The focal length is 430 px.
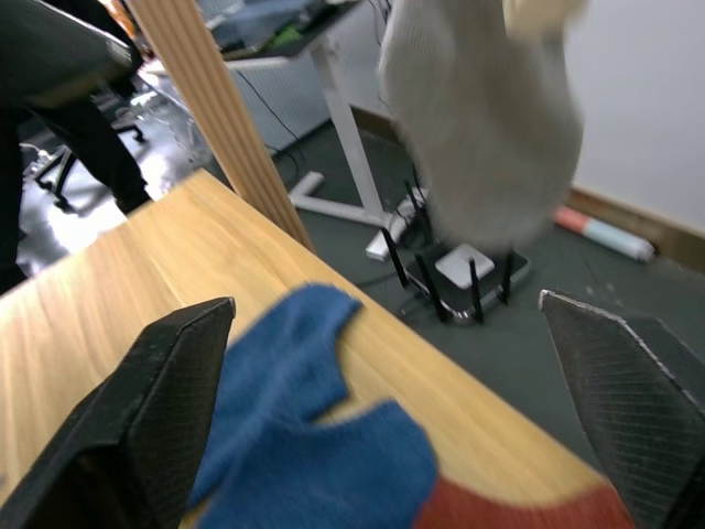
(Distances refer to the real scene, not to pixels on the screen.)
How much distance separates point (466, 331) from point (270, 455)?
83.6 cm

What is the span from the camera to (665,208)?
89.3cm

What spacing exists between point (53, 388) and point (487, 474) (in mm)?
319

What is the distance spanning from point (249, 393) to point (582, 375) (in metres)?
0.212

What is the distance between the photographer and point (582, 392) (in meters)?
0.087

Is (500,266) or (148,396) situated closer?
(148,396)

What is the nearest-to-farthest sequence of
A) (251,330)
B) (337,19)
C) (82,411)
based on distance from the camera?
(82,411), (251,330), (337,19)

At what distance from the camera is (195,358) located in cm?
7.9

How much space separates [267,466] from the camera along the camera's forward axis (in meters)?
0.214

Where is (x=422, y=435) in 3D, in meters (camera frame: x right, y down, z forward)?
(0.034, 0.084, 0.209)

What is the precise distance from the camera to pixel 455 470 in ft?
0.640

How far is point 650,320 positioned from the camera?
2.91 inches

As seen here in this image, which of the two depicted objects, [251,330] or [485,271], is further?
[485,271]

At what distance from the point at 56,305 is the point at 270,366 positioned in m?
0.267

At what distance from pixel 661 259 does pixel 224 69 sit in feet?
3.387

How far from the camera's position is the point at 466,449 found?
0.659 feet

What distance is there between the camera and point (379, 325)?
0.879ft

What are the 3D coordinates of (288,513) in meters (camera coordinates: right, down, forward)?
(-0.031, 0.119, 0.202)

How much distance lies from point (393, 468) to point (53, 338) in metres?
0.327

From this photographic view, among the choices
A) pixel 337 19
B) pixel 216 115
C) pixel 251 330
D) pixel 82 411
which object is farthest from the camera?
pixel 337 19

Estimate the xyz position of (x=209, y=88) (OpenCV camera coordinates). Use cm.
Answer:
(-12.6, -15.3, 37.7)

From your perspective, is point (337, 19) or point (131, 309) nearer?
point (131, 309)

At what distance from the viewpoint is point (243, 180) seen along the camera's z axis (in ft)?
1.440
